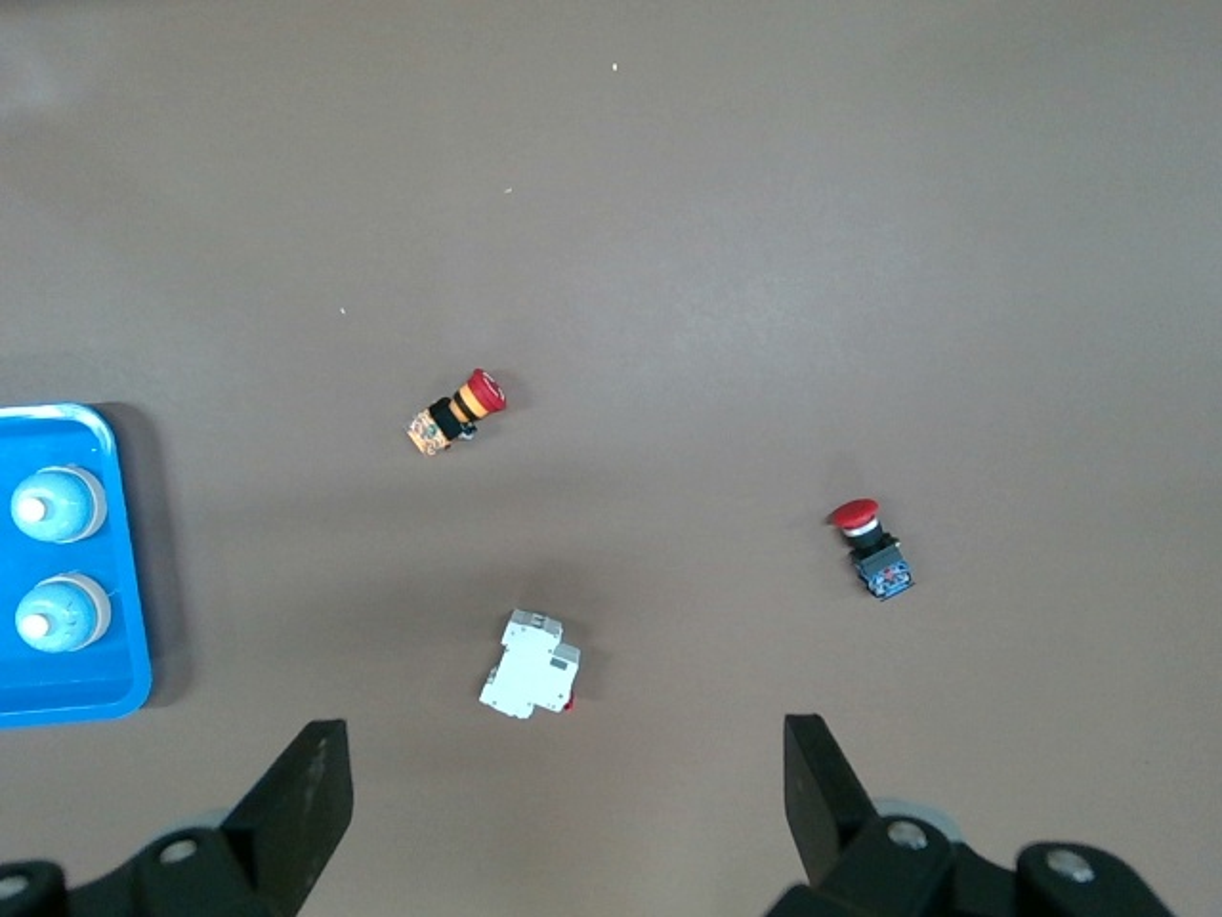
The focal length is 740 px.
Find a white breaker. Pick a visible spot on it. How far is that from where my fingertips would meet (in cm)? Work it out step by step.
Where the fingertips would meet: at (566, 730), depth ~ 16.4 cm
White breaker: at (531, 669), depth ~ 59.6 cm
Ahead = object depth - fingertip depth = 59.6 - 16.4 = 43.2 cm
Right of the fingertips ~ -5.7 cm
Down from the fingertips ~ 10.8 cm
Straight-line distance = sqrt(ahead**2 + right**2 + down**2) = sqrt(43.2**2 + (-5.7)**2 + 10.8**2) = 44.9 cm
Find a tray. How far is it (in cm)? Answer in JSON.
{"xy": [67, 682], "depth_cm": 63.3}
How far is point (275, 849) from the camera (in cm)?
11.7
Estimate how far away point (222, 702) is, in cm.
63.9
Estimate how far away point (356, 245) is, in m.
0.60
